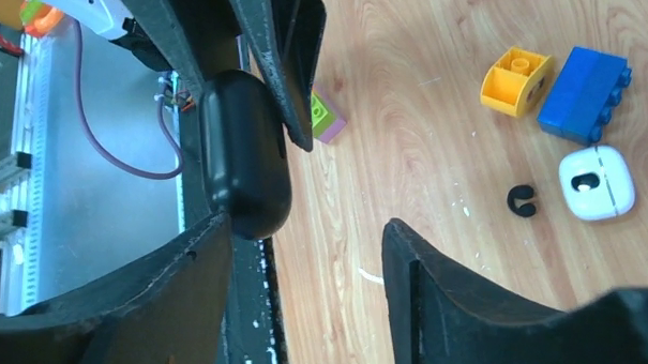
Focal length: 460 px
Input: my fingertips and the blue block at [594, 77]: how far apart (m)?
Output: 0.29
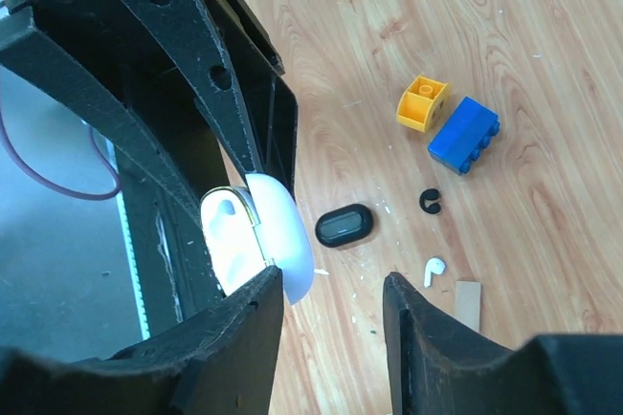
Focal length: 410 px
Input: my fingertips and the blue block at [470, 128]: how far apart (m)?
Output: 0.30
